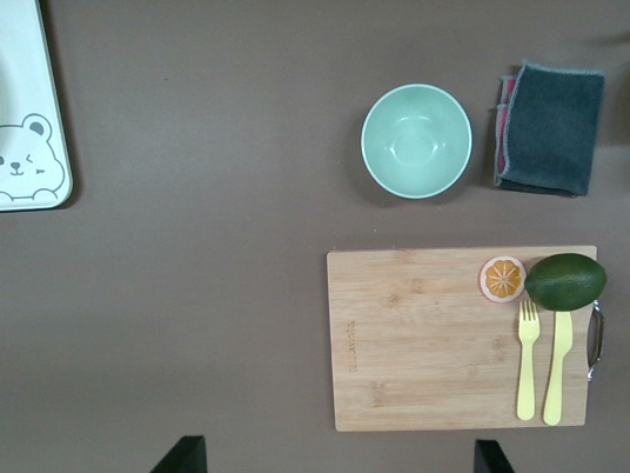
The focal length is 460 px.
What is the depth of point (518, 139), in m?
0.516
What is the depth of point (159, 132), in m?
0.545
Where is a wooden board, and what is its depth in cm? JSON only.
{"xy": [430, 341], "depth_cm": 57.4}
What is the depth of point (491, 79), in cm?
52.7
